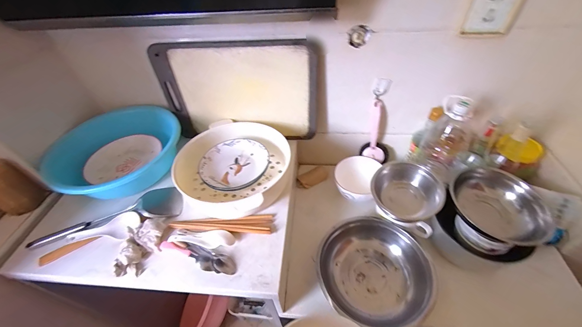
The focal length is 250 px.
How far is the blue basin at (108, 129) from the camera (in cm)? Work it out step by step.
Endpoints: (39, 173), (181, 132)
Real size ≈ 40.4 cm
Apparent size = √((181 − 39)² + (173 − 132)²) = 148 px
Distance = focal length × real size ÷ apparent size = 250 × 40.4 ÷ 148 = 68.2 cm
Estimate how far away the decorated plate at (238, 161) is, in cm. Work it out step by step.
Endpoints: (199, 162), (270, 162)
Real size ≈ 18.7 cm
Apparent size = 270 − 199 = 71 px
Distance = focal length × real size ÷ apparent size = 250 × 18.7 ÷ 71 = 65.8 cm
